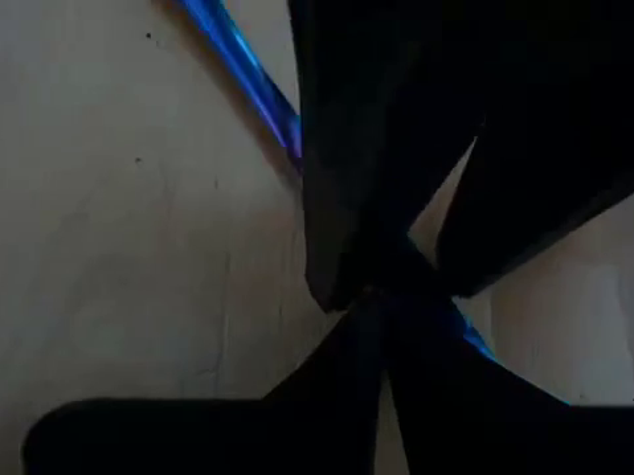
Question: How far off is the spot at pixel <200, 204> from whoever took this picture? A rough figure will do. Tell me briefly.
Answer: Roughly 11 centimeters from the viewpoint.

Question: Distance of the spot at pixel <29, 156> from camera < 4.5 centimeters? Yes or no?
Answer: No.

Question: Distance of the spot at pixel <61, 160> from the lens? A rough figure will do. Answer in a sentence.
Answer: I'd say 11 centimeters.

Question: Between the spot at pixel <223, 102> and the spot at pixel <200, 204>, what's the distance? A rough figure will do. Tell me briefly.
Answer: Close to 3 centimeters.

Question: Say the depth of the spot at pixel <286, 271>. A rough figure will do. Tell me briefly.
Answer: Somewhere near 11 centimeters.

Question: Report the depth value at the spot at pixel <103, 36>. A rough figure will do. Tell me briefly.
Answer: Roughly 12 centimeters from the viewpoint.

